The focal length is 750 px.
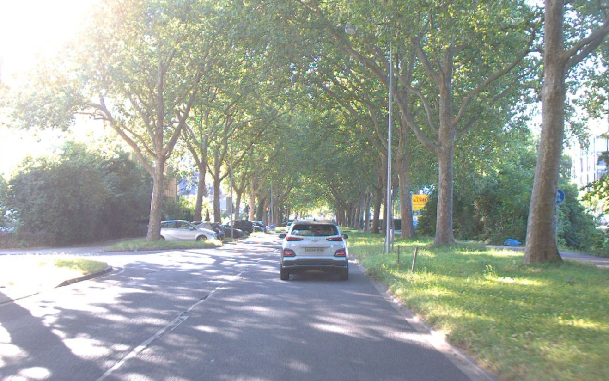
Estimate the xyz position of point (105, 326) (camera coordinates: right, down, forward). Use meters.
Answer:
(-2.91, 1.89, 10.83)

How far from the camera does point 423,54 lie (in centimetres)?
3530

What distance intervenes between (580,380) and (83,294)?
1149cm

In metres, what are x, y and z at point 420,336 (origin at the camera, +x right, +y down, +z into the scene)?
(1.56, 1.87, 9.99)

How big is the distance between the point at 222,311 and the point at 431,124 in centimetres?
2508

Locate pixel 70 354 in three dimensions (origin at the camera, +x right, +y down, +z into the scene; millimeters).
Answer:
(-2663, 1777, 8447)

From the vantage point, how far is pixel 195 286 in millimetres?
17197

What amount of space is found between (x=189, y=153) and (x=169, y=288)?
50098mm

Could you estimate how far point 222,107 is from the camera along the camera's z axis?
57057mm

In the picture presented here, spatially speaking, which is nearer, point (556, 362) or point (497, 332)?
point (556, 362)

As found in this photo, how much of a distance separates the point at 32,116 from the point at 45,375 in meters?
31.2

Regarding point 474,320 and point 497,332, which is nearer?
point 497,332

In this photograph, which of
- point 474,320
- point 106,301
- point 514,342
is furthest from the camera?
point 106,301

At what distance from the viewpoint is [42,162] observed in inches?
1680

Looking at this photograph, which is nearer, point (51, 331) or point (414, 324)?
point (51, 331)

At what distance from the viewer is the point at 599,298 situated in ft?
39.0

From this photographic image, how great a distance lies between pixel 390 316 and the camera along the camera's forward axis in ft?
38.7

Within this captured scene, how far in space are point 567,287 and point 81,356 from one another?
9243mm

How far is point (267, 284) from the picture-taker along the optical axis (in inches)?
702

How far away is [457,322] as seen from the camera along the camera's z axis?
33.0 ft

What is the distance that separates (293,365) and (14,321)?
18.0ft

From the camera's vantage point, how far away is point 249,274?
21.1m

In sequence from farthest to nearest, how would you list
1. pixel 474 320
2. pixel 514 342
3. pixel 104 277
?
pixel 104 277, pixel 474 320, pixel 514 342
